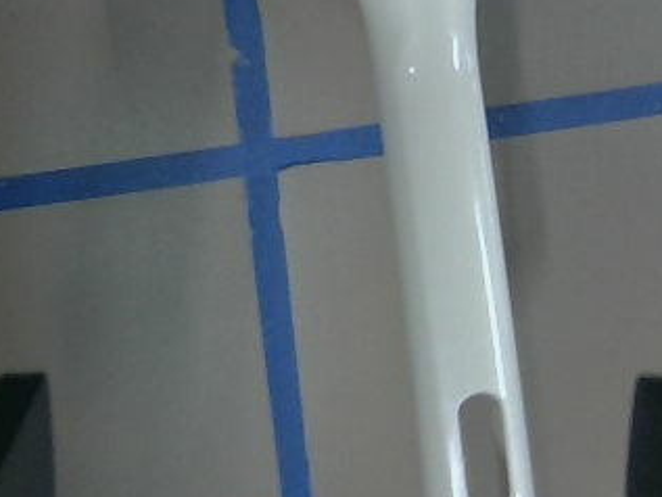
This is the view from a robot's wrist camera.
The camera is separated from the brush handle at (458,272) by 22 cm.
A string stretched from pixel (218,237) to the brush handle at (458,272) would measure 9 cm.
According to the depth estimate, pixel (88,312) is 28 cm from the camera.
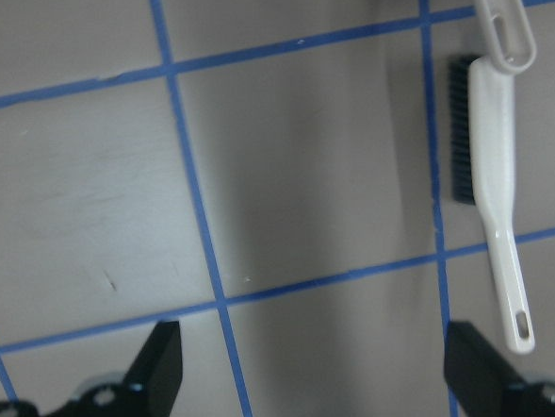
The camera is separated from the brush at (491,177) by 40 cm.
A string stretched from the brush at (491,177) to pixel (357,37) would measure 18 cm.
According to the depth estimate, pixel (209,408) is 49 cm from the camera.
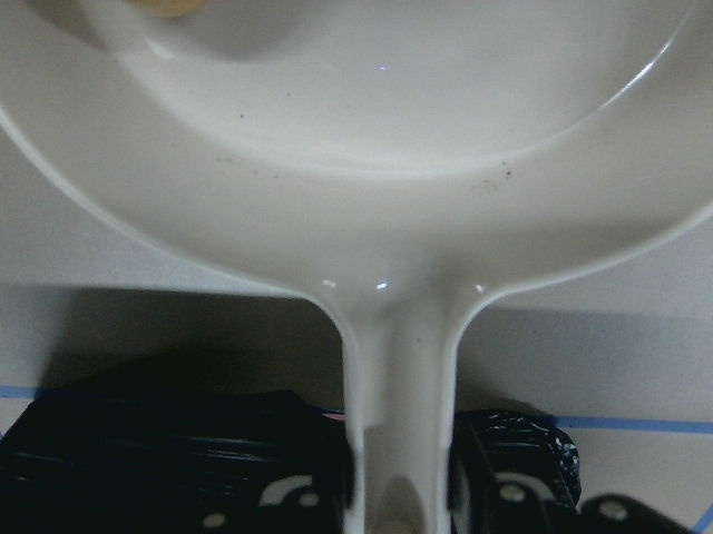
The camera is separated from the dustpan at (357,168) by 18 cm.
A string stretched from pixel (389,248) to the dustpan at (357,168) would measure 4 cm.
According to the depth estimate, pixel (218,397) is 28 cm from the camera.
